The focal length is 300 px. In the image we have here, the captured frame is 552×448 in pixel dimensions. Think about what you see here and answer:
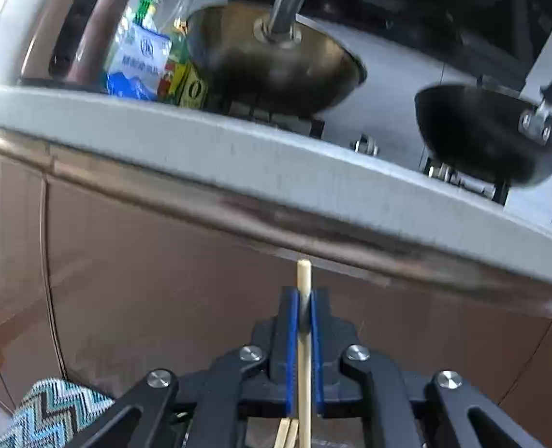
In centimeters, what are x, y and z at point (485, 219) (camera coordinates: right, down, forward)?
(16.1, -0.2, 18.8)

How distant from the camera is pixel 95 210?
8.95 inches

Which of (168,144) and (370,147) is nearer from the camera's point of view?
(168,144)

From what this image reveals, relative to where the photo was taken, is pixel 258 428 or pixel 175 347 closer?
pixel 175 347

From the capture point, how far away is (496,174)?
0.390 metres

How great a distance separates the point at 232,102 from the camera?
1.610 feet

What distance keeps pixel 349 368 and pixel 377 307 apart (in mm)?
162

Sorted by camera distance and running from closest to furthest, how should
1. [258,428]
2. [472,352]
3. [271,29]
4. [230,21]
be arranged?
1. [472,352]
2. [258,428]
3. [271,29]
4. [230,21]

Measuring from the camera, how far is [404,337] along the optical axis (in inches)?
8.94

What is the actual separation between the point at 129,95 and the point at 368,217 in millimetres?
450

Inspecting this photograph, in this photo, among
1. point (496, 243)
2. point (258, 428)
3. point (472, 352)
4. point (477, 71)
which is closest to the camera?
point (496, 243)

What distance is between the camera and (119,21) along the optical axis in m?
0.321

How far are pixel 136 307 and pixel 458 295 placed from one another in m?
0.286

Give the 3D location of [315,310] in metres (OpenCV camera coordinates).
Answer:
(0.014, 0.032, 0.107)

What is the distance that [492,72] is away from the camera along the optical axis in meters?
0.586

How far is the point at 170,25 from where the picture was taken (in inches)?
19.20

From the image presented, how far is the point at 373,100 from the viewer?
27.90 inches

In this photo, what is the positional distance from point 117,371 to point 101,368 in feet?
0.086

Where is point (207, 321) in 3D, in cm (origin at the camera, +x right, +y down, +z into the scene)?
(-6.0, 8.3, 24.1)

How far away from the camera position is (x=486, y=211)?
187 millimetres

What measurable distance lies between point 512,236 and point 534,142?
24.3 cm

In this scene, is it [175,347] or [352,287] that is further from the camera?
[175,347]

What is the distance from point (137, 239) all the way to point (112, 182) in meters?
0.052
